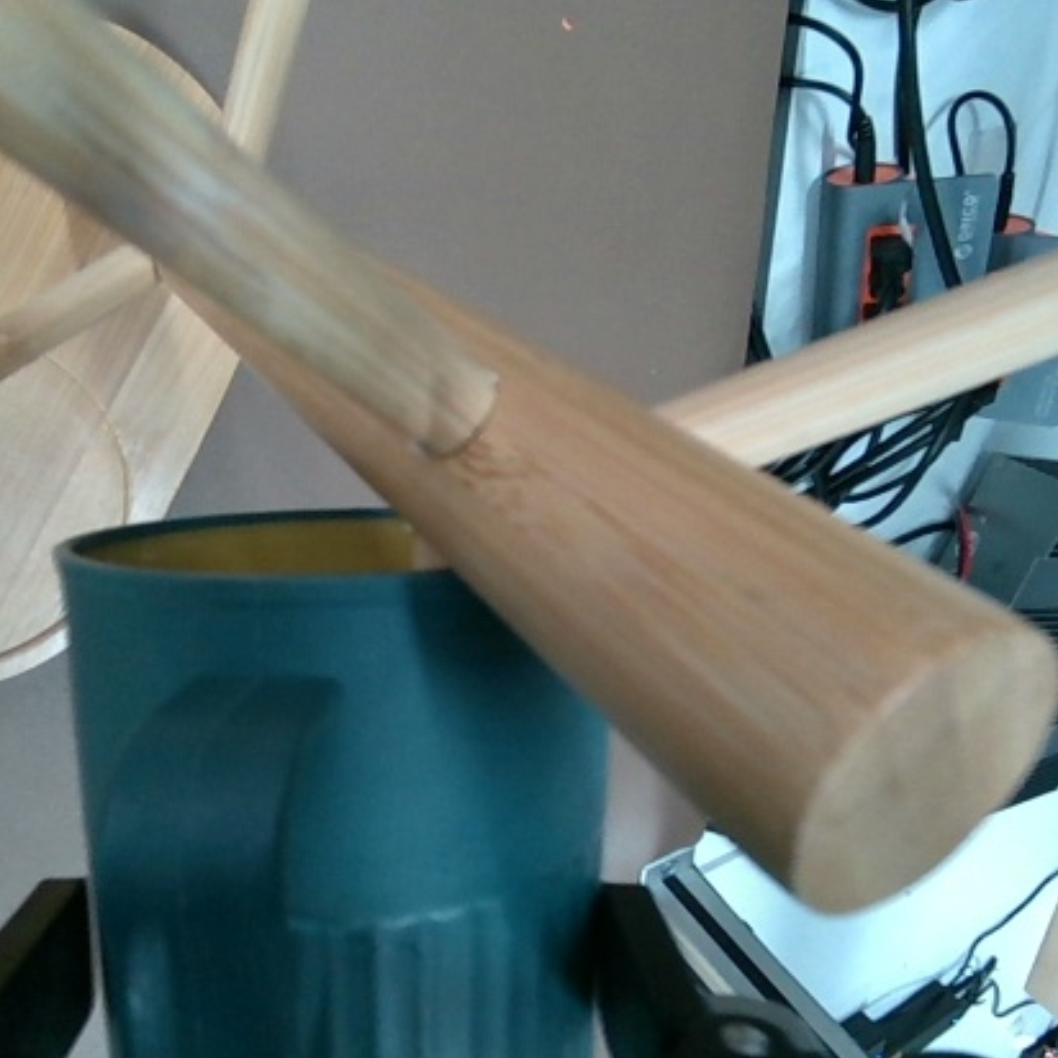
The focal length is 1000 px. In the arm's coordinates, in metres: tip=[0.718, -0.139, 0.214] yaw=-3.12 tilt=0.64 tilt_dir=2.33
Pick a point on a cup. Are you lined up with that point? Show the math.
Cup: at (350, 823)
Going straight down, the gripper lands at: (84, 478)
Error right in the picture ≈ -0.008 m, after correcting for the viewing angle (in raw pixels, the point is right of the landing spot)
Error up in the picture ≈ 0.057 m, after correcting for the viewing angle (in raw pixels, the point is below the landing spot)
Picture right, in the arm's axes = (cos(yaw), sin(yaw)) = (cos(-3.12), sin(-3.12)) = (-1.000, -0.022)
Picture up, in the arm's axes = (-sin(yaw), cos(yaw)) = (0.022, -1.000)
Move = error right × picture right + error up × picture up = -0.008 × (-1.000, -0.022) + 0.057 × (0.022, -1.000) = (0.009, -0.057) m
Goal = tip + move = (0.718, -0.139) + (0.009, -0.057) = (0.727, -0.196) m
Distance to move = √(0.009² + (-0.057)²) = 0.058 m
Lined up (within 0.02 m)? 0.058 ≥ 0.02, so no
